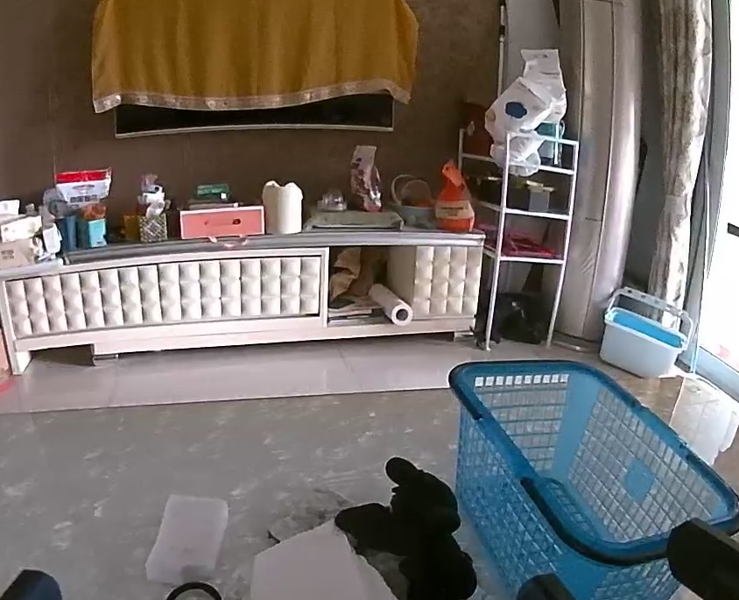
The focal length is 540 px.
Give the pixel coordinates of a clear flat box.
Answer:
(186, 534)

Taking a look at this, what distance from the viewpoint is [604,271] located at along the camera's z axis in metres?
2.043

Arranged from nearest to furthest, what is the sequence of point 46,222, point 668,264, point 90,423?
point 90,423 → point 46,222 → point 668,264

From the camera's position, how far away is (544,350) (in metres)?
2.057

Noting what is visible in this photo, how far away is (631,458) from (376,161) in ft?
5.705

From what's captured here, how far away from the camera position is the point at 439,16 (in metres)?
1.938

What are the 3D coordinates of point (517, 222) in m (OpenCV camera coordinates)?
(0.567, -0.313, 2.007)

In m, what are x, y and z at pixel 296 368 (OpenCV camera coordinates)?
(-0.238, 0.222, 1.734)

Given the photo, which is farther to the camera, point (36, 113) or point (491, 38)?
point (491, 38)

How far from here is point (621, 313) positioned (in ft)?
6.726

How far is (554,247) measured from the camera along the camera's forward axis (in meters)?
2.029

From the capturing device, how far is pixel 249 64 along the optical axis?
1.764 m

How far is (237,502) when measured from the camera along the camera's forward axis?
479 mm

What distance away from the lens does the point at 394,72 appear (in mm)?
1911

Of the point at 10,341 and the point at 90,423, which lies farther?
the point at 10,341

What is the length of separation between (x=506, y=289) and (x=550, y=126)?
0.687m

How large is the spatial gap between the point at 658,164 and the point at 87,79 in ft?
7.365

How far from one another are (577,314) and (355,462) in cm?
178.2
